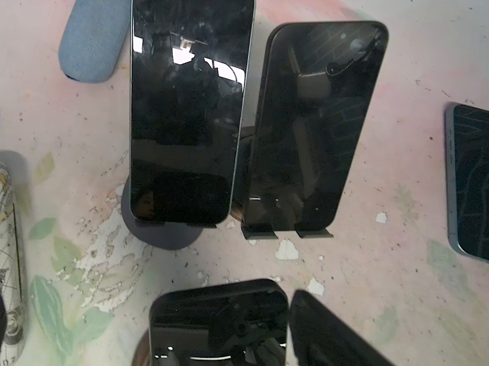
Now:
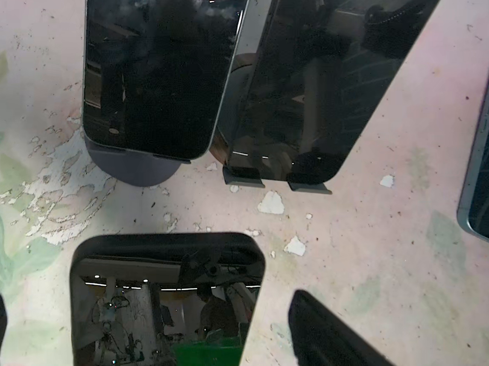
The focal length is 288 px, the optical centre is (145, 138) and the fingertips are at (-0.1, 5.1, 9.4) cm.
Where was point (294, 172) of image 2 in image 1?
[300, 222]
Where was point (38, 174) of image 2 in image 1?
[86, 250]
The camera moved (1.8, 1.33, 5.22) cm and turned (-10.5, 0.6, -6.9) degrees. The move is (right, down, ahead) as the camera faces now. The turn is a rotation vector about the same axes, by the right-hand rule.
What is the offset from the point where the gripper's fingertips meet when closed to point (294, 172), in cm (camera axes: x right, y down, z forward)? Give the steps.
Same point in image 1: (300, 222)
Lens distortion: small, but non-square pixels can throw off triangulation
Depth ~ 18.3 cm
Right of the camera = (x - centre x) * depth / focal length = (294 - 145) * 18.3 / 288 = 9.5 cm
Down from the camera = (y - centre y) * depth / focal length = (172 - 138) * 18.3 / 288 = 2.2 cm
Offset = (right, down, depth) - fingertips = (9.5, 2.2, 18.3) - (-0.1, 5.1, 9.4) = (9.6, -2.9, 8.9) cm
Between the fingers? no
